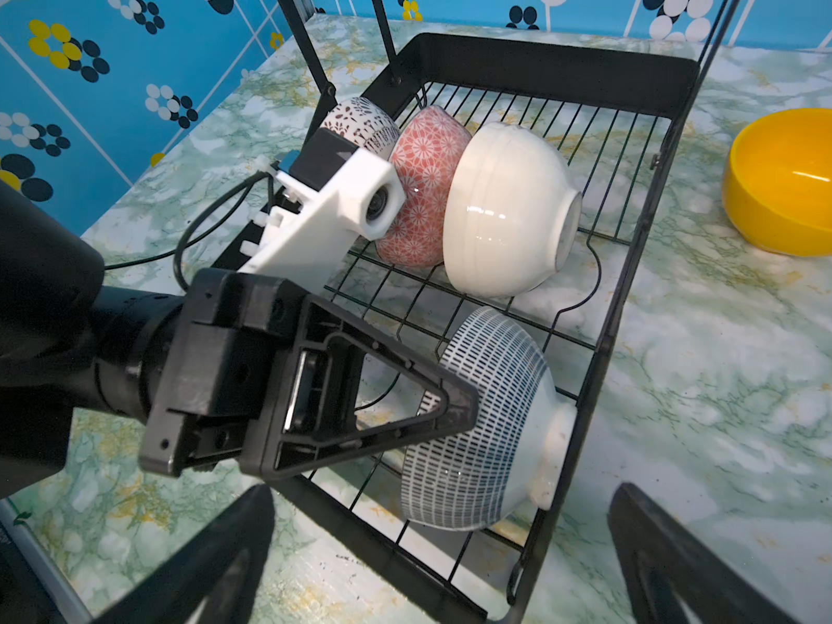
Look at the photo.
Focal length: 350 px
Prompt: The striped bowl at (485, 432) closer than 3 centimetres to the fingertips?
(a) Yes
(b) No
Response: (b)

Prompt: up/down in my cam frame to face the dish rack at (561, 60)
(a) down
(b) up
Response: (b)

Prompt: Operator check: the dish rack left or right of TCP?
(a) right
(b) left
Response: (a)

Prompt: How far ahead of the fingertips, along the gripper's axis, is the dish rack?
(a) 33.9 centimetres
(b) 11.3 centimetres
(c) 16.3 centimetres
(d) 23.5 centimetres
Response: (a)

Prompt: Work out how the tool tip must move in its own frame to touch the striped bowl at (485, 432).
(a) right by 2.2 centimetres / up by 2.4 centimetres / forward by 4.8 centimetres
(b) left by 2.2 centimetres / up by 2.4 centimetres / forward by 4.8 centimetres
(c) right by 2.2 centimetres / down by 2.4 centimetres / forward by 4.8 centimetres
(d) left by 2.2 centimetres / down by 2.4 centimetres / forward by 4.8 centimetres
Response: (c)

